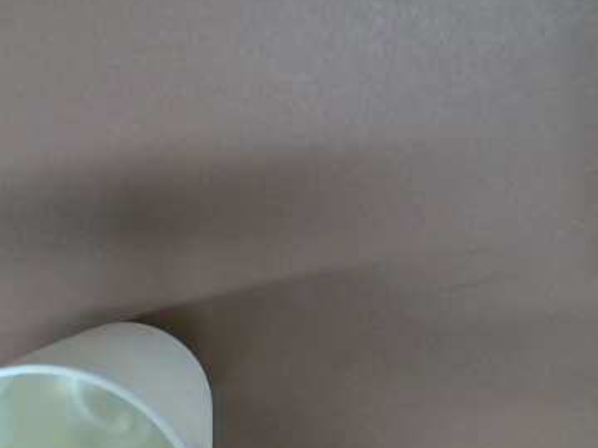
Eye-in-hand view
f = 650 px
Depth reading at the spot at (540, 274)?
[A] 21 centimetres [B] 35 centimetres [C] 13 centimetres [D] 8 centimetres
[A] 21 centimetres
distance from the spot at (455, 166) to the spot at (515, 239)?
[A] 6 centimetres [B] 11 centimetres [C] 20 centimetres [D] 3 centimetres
[D] 3 centimetres
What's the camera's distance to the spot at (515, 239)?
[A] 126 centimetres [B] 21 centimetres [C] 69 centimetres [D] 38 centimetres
[B] 21 centimetres
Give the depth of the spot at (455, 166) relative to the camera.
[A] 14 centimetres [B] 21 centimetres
[B] 21 centimetres
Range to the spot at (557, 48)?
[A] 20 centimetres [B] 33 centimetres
[A] 20 centimetres
